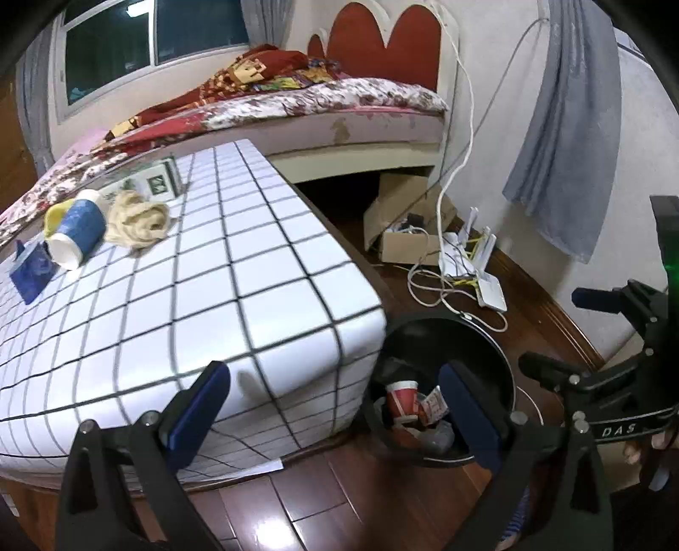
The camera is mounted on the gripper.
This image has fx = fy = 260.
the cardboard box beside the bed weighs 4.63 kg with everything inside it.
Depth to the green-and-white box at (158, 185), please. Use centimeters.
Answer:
The green-and-white box at (158, 185) appears at a camera distance of 26 cm.
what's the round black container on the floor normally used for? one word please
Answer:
trash
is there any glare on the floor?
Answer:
yes, a bright reflection near the bottom
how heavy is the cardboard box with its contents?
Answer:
4.63 kg
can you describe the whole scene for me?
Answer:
it's a bedroom with a table under a white checked cloth in front, holding a few small items on its left side. behind it there's a bed with floral bedding and a red and cream headboard. on the right, cables, a cardboard box and a black bin sit on a dark shiny floor, with black gripper parts around the edges of the view.
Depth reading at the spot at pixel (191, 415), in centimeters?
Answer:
From the lens, the spot at pixel (191, 415) is about 7 cm away.
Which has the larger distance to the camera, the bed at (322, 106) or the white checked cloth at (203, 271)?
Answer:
Of the bed at (322, 106) and the white checked cloth at (203, 271), the more remote from the camera is the bed.
